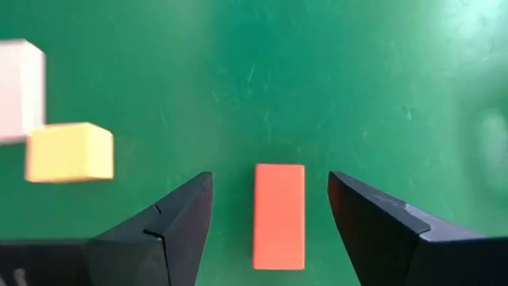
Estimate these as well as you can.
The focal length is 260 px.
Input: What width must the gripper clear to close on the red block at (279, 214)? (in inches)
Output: It measures about 1.2 in.
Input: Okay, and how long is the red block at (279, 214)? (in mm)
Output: 59 mm end to end.
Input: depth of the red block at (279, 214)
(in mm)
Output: Approximately 150 mm.
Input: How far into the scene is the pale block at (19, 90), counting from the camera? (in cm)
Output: About 15.4 cm from the camera.
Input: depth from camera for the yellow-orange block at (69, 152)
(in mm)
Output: Roughly 136 mm.
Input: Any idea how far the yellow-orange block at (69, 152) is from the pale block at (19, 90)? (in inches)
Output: Just about 2.4 in.
